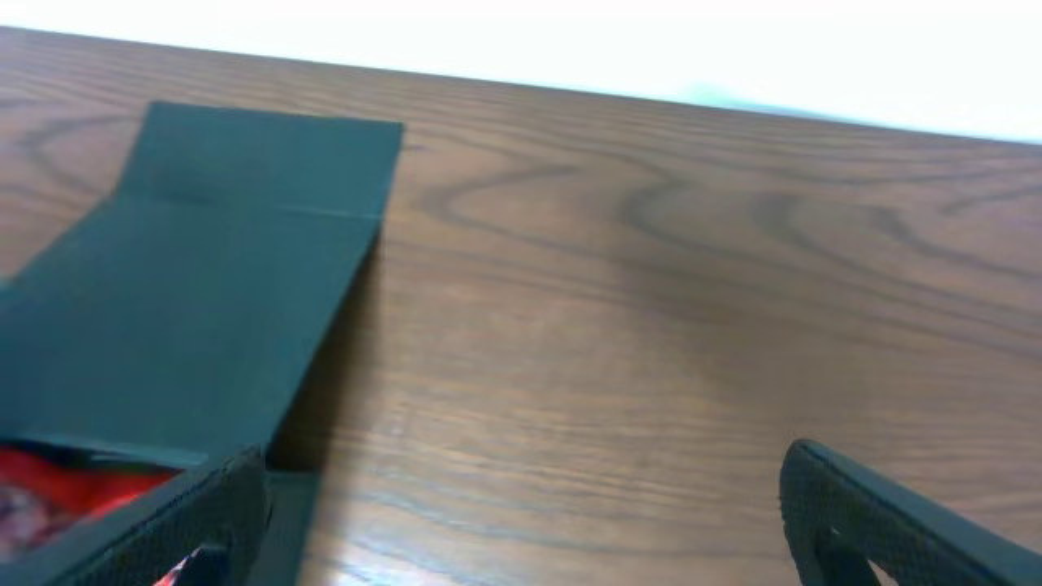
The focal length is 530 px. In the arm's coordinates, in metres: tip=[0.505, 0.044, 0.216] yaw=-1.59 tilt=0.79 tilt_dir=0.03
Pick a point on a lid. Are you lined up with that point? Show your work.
Lid: at (194, 279)
Where the gripper would land, going straight down: (534, 488)
Gap right in the image ≈ -0.208 m
Gap up in the image ≈ 0.117 m
Image right, in the arm's axes = (cos(yaw), sin(yaw)) = (cos(-1.59), sin(-1.59)) = (-0.019, -1.000)
Image up, in the arm's axes = (-sin(yaw), cos(yaw)) = (1.000, -0.019)
Move = gap right × image right + gap up × image up = -0.208 × (-0.019, -1.000) + 0.117 × (1.000, -0.019) = (0.121, 0.206) m
New position = tip + move = (0.505, 0.044) + (0.121, 0.206) = (0.626, 0.250) m
Distance to move = √(0.121² + 0.206²) = 0.239 m
Lined up (within 0.02 m)? 0.239 ≥ 0.02, so no
